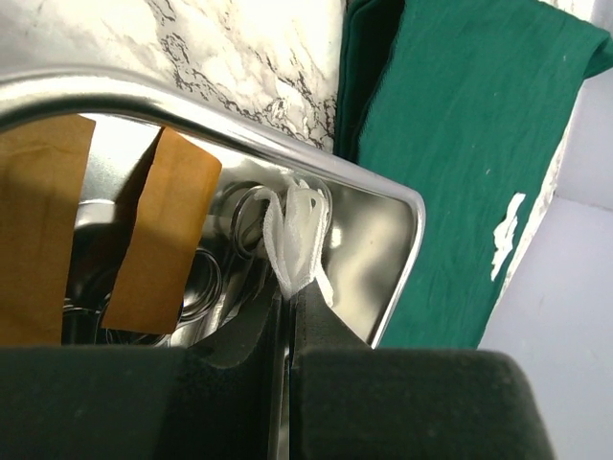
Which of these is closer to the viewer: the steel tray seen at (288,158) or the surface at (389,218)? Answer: The steel tray seen at (288,158)
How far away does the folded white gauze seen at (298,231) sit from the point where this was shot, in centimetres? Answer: 13.5 cm
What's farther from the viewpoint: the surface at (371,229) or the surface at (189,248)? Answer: The surface at (371,229)
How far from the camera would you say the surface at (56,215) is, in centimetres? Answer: 8.5 cm
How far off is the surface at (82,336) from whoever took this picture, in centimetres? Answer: 10.4 cm
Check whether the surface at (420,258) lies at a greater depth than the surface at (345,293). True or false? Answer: True
